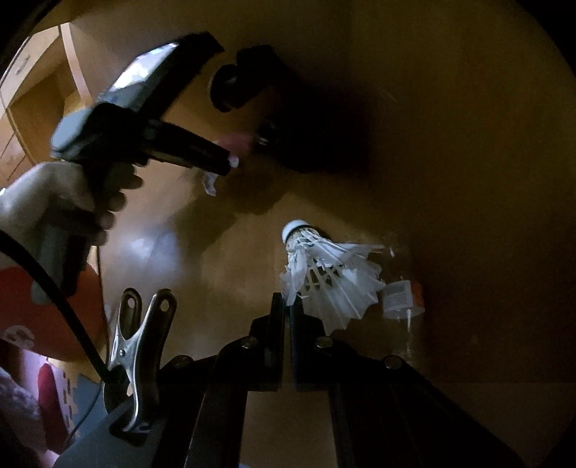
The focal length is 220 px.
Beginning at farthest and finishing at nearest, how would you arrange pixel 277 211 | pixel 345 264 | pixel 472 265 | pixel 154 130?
pixel 277 211
pixel 345 264
pixel 154 130
pixel 472 265

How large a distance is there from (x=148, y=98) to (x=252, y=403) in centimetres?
22.5

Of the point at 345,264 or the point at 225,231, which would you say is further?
the point at 225,231

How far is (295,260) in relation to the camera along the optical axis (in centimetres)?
16.2

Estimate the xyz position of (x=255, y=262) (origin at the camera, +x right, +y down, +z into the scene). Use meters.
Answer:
(-0.025, 0.023, 0.192)

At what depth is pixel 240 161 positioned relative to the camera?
0.880ft

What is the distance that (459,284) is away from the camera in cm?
9.9

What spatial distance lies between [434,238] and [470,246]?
0.037 metres

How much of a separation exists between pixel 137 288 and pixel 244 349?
172 mm

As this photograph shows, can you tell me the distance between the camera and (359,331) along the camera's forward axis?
15.1cm

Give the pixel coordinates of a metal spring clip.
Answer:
(138, 356)

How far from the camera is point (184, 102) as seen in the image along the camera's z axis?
237mm

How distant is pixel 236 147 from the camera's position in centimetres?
27.9

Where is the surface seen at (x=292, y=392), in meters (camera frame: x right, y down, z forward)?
(0.006, 0.111, 0.128)

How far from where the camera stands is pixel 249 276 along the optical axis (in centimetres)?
18.6

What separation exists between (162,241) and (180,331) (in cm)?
10.3

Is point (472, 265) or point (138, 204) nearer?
point (472, 265)

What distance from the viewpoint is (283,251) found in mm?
197
